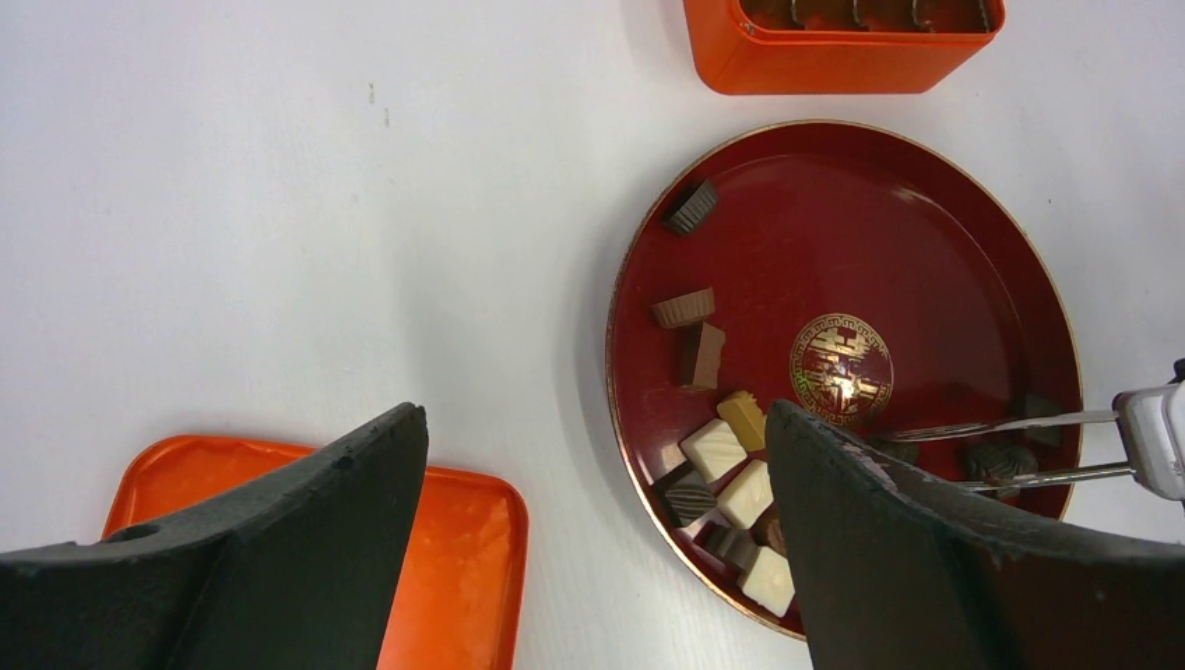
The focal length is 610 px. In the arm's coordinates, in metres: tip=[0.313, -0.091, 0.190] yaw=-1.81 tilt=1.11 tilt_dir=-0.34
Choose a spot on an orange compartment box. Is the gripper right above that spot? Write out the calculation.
Orange compartment box: pixel (755, 59)
Spot straight below the gripper: (536, 442)
Error right in the image ≈ 0.121 m
Error up in the image ≈ 0.217 m
Image right, in the arm's axes = (cos(yaw), sin(yaw)) = (cos(-1.81), sin(-1.81)) = (-0.237, -0.972)
Image up, in the arm's axes = (-sin(yaw), cos(yaw)) = (0.972, -0.237)
Move = error right × image right + error up × image up = 0.121 × (-0.237, -0.972) + 0.217 × (0.972, -0.237) = (0.182, -0.169) m
Goal = tip + move = (0.313, -0.091) + (0.182, -0.169) = (0.495, -0.260) m
Length of the move = √(0.182² + (-0.169)²) = 0.248 m
Lined up (within 0.02 m)? 0.248 ≥ 0.02, so no
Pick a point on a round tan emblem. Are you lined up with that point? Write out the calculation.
Round tan emblem: pixel (841, 366)
Spot straight below the gripper: (536, 442)
Error right in the image ≈ 0.182 m
Error up in the image ≈ 0.043 m
Image right, in the arm's axes = (cos(yaw), sin(yaw)) = (cos(-1.81), sin(-1.81)) = (-0.237, -0.972)
Image up, in the arm's axes = (-sin(yaw), cos(yaw)) = (0.972, -0.237)
Move = error right × image right + error up × image up = 0.182 × (-0.237, -0.972) + 0.043 × (0.972, -0.237) = (-0.001, -0.187) m
Goal = tip + move = (0.313, -0.091) + (-0.001, -0.187) = (0.312, -0.278) m
Length of the move = √((-0.001)² + (-0.187)²) = 0.187 m
Lined up (within 0.02 m)? 0.187 ≥ 0.02, so no
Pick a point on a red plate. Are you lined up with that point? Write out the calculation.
Red plate: pixel (869, 265)
Spot straight below the gripper: (536, 442)
Error right in the image ≈ 0.208 m
Error up in the image ≈ 0.108 m
Image right, in the arm's axes = (cos(yaw), sin(yaw)) = (cos(-1.81), sin(-1.81)) = (-0.237, -0.972)
Image up, in the arm's axes = (-sin(yaw), cos(yaw)) = (0.972, -0.237)
Move = error right × image right + error up × image up = 0.208 × (-0.237, -0.972) + 0.108 × (0.972, -0.237) = (0.056, -0.228) m
Goal = tip + move = (0.313, -0.091) + (0.056, -0.228) = (0.369, -0.319) m
Length of the move = √(0.056² + (-0.228)²) = 0.235 m
Lined up (within 0.02 m)? 0.235 ≥ 0.02, so no
